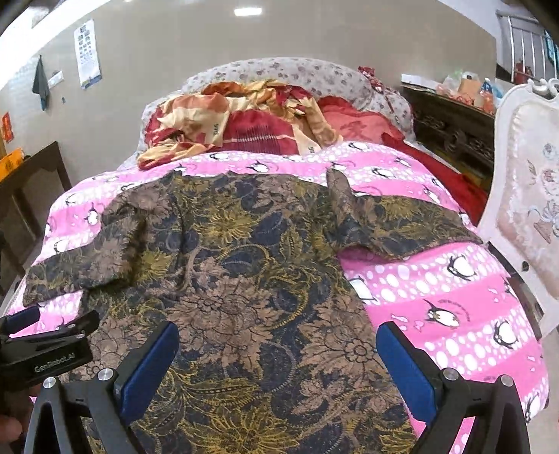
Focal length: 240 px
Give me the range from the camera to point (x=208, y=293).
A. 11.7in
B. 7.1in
A
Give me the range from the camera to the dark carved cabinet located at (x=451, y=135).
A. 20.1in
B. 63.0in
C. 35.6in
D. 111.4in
C
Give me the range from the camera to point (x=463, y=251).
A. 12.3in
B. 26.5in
A
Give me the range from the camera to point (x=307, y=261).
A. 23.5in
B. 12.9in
B
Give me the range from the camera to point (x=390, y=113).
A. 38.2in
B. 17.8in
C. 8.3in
A
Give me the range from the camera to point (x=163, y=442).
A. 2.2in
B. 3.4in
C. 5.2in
C
